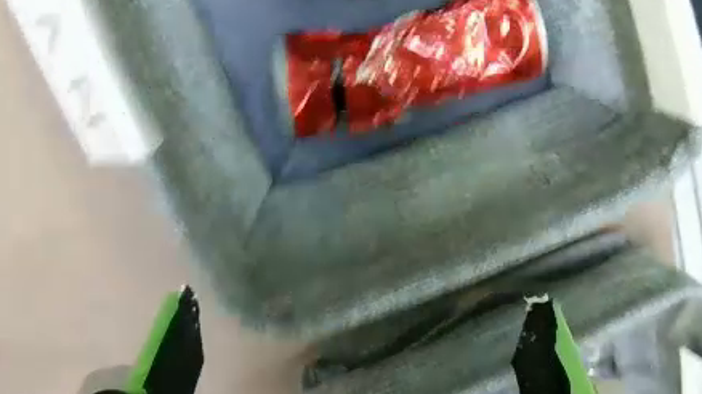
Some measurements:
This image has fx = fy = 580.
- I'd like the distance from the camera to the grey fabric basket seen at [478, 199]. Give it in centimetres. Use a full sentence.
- Looking through the camera, the grey fabric basket seen at [478, 199] is about 27.7 cm away.
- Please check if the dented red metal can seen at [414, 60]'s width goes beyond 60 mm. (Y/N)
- N
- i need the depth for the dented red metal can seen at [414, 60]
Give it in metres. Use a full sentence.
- Along the camera's viewing axis, the dented red metal can seen at [414, 60] is 0.256 m out.
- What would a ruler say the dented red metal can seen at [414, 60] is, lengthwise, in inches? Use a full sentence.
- The longest visible dimension of the dented red metal can seen at [414, 60] is 4.8 in.
